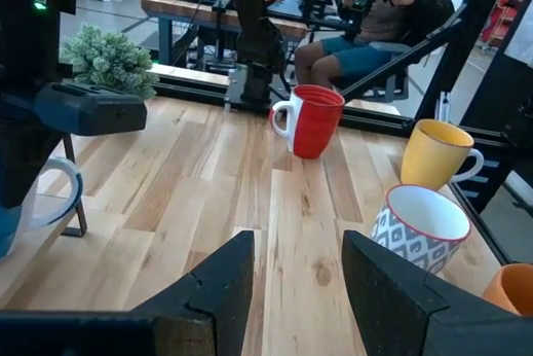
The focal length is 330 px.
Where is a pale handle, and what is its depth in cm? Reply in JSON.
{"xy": [462, 176], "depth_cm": 54.5}
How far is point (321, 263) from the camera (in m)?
0.39
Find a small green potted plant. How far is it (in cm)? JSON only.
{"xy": [111, 63], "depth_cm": 48.8}
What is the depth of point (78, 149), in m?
0.49
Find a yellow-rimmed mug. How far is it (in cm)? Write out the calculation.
Position in the image: (440, 144)
Endpoints: (406, 148), (483, 165)
Size in the image = √((483 − 406)² + (165 − 148)²) = 79 px
Real size ≈ 12.7 cm
Depth = focal length × real size ÷ size in the image = 330 × 12.7 ÷ 79 = 53.1 cm
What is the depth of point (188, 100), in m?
0.69
